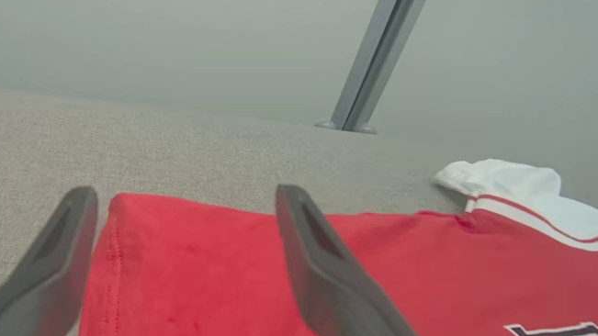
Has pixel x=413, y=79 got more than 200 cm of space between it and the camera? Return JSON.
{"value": false}

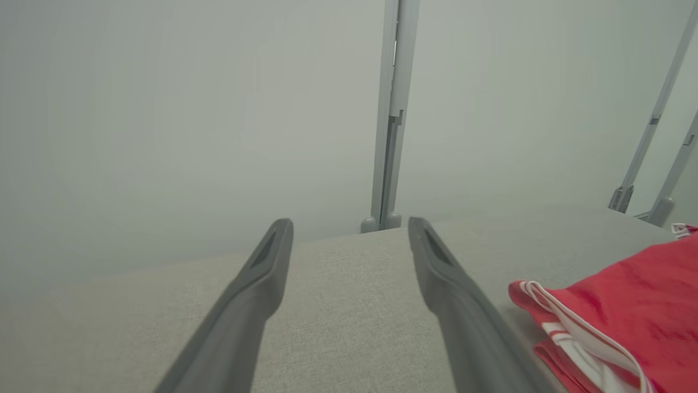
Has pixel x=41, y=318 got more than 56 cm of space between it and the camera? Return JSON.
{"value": false}

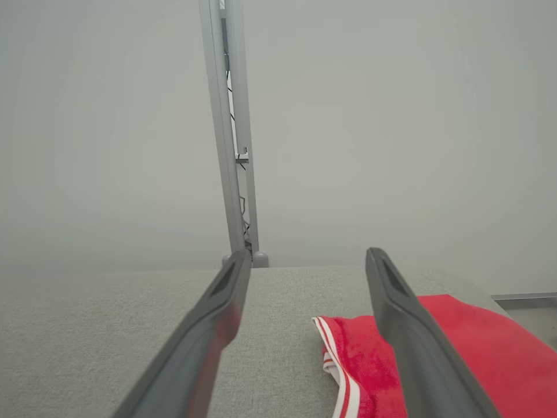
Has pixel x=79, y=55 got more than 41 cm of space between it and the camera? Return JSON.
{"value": true}

